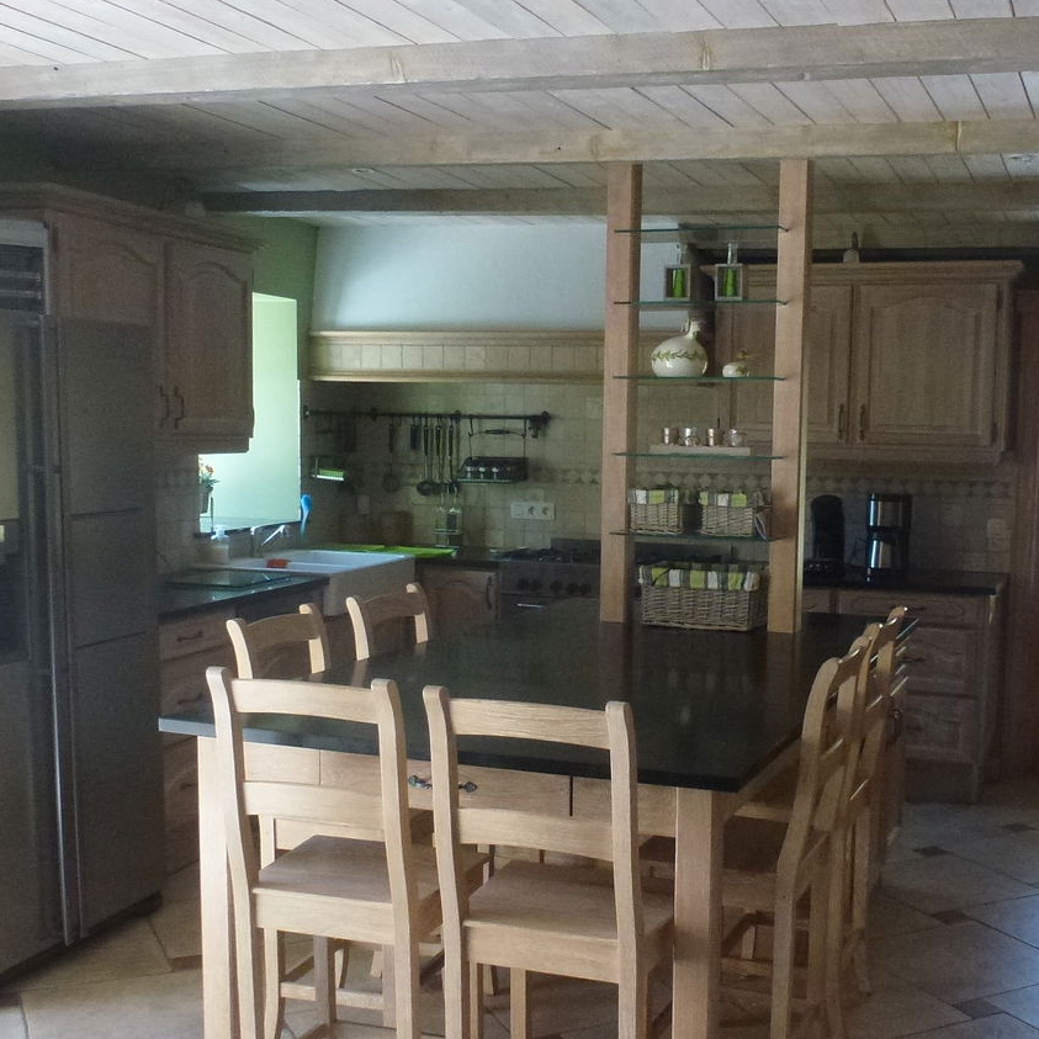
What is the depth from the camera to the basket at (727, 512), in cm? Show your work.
Edge pixels: (699, 512), (764, 512)
True span parallel to the image plane ≈ 19.9 cm
Span in the image = 764 - 699 = 65 px
Focal length ≈ 1420 px
Distance = focal length · true span / span in the image = 1420 · 19.9 / 65 = 434.7 cm
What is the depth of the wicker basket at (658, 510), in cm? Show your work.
Edge pixels: (628, 508), (696, 508)
True span parallel to the image plane ≈ 21.2 cm
Span in the image = 696 - 628 = 68 px
Distance = focal length · true span / span in the image = 1420 · 21.2 / 68 = 442.7 cm
